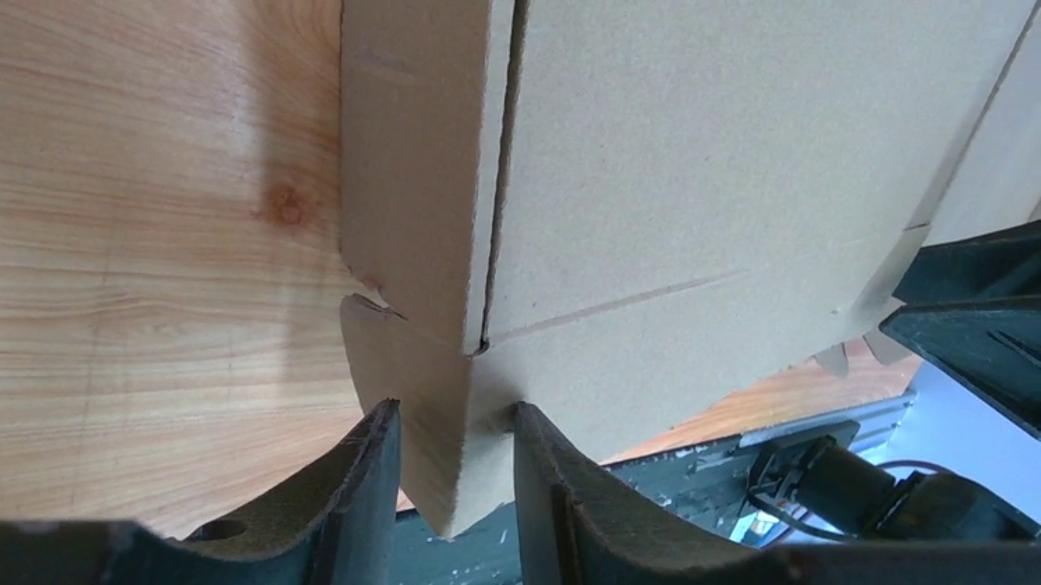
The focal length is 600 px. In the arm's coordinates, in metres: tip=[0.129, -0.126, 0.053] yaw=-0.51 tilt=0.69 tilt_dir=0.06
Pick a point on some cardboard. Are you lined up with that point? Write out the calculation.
Cardboard: at (648, 173)
Spot straight below the gripper: (455, 410)
Error right in the image ≈ 0.046 m
Error up in the image ≈ 0.055 m
Image right, in the arm's axes = (cos(yaw), sin(yaw)) = (cos(-0.51), sin(-0.51)) = (0.873, -0.488)
Image up, in the arm's axes = (-sin(yaw), cos(yaw)) = (0.488, 0.873)
Move = error right · image right + error up · image up = 0.046 · (0.873, -0.488) + 0.055 · (0.488, 0.873) = (0.067, 0.026) m
Target = tip + move = (0.129, -0.126) + (0.067, 0.026) = (0.196, -0.100) m
Distance to move = √(0.067² + 0.026²) = 0.072 m
Lined up (within 0.02 m)? 0.072 ≥ 0.02, so no
